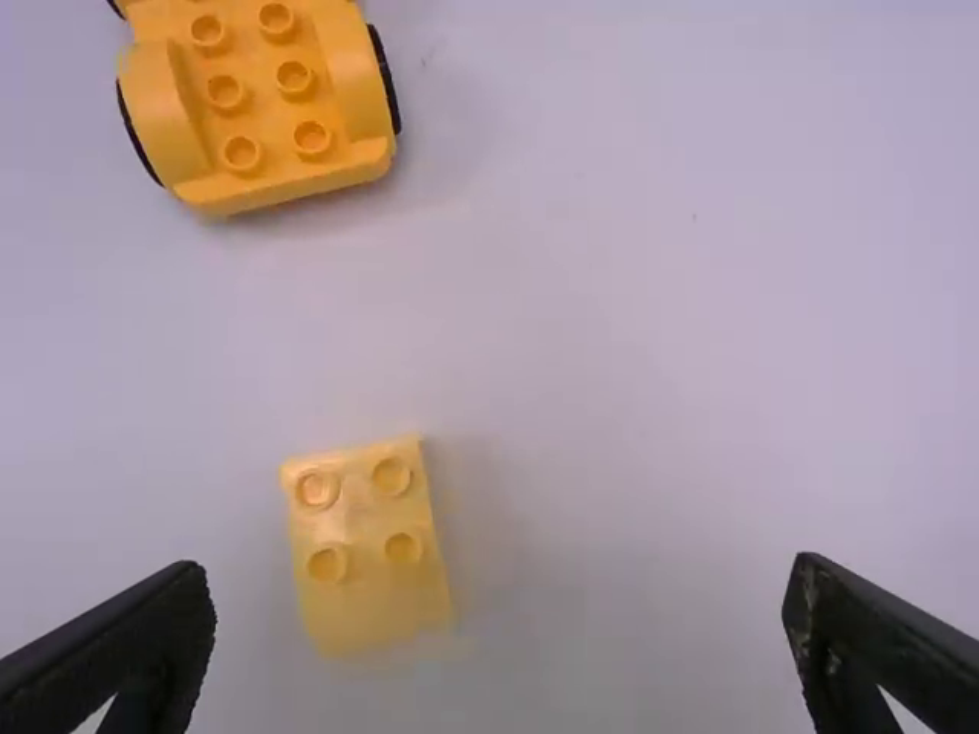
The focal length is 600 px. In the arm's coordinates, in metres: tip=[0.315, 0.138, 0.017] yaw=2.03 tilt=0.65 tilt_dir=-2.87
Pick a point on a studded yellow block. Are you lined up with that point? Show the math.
Studded yellow block: at (372, 587)
Spot straight below the gripper: (465, 554)
Gap right in the image ≈ -0.022 m
Gap up in the image ≈ -0.005 m
Image right, in the arm's axes = (cos(yaw), sin(yaw)) = (cos(2.03), sin(2.03)) = (-0.443, 0.896)
Image up, in the arm's axes = (-sin(yaw), cos(yaw)) = (-0.896, -0.443)
Move = gap right * image right + gap up * image up = -0.022 * (-0.443, 0.896) + (-0.005) * (-0.896, -0.443) = (0.014, -0.017) m
Goal = tip + move = (0.315, 0.138) + (0.014, -0.017) = (0.329, 0.121) m
Length of the move = sqrt(0.014^2 + (-0.017)^2) = 0.022 m
Lined up (within 0.02 m)? 0.022 >= 0.02, so no
